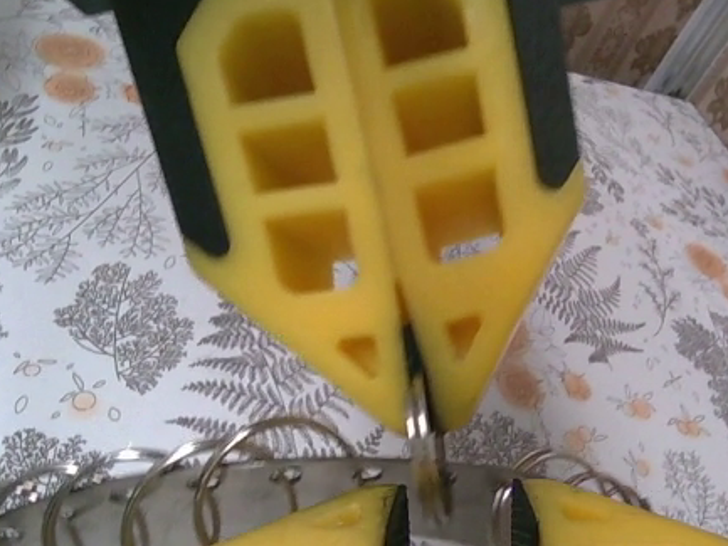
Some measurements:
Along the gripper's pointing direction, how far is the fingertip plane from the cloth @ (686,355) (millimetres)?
312

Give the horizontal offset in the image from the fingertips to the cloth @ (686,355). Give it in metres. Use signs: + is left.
-0.162

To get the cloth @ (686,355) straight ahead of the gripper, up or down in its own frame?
down

